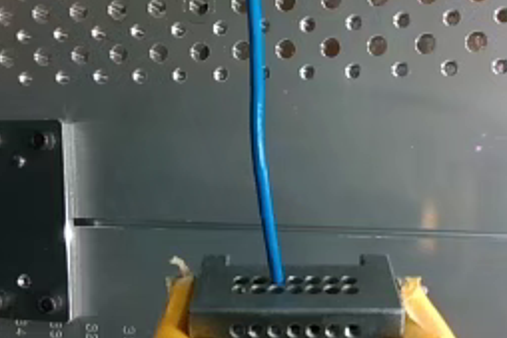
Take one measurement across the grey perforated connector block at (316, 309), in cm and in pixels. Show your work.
Physical size ≈ 4.0 cm
Opposite edges: (192, 309), (402, 309)
Size in pixels = 402 − 192 = 210 px
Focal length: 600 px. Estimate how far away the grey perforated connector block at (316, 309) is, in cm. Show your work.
Distance = focal length × physical size ÷ size in pixels = 600 × 4.0 ÷ 210 = 11.4 cm
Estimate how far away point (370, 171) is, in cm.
26.3
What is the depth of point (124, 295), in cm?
29.6
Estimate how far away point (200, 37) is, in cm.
27.3
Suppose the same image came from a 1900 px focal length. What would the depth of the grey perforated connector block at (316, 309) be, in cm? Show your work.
Distance = focal length × physical size ÷ size in pixels = 1900 × 4.0 ÷ 210 = 36.2 cm
